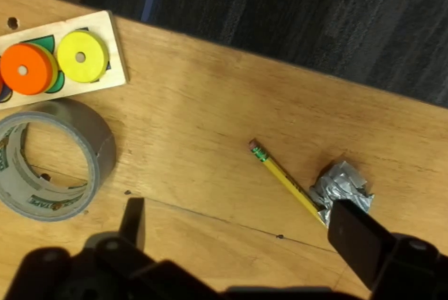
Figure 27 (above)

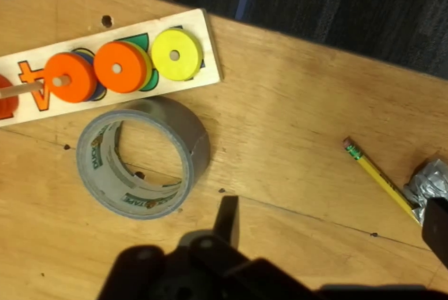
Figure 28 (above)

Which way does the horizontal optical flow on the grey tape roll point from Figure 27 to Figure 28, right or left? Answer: right
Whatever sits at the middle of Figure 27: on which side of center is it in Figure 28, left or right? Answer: right
